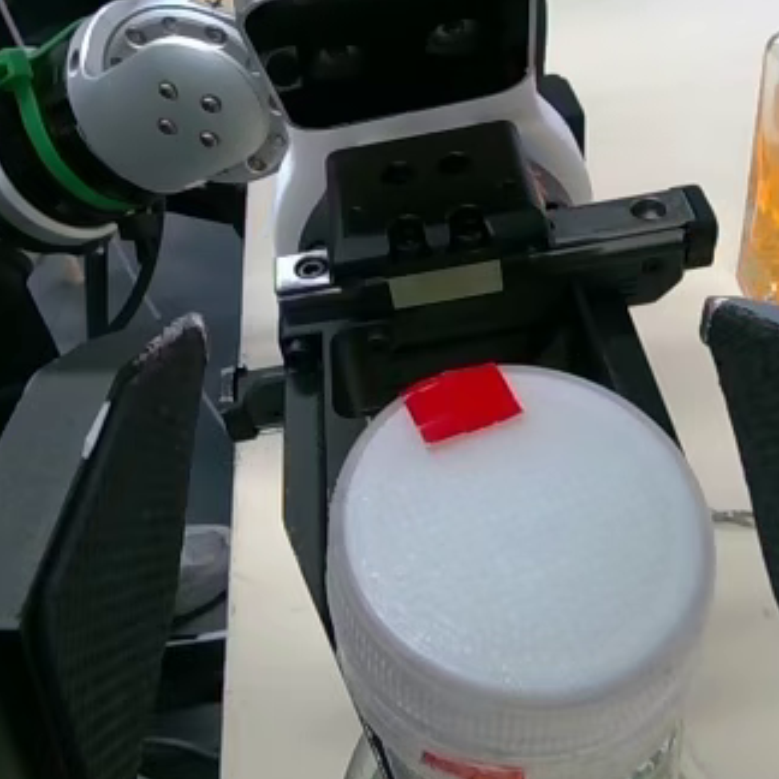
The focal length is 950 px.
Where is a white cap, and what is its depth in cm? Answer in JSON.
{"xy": [520, 571], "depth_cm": 8.9}
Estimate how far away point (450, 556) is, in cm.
9.1
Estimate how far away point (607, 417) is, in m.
0.098
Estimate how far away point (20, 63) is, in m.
0.274
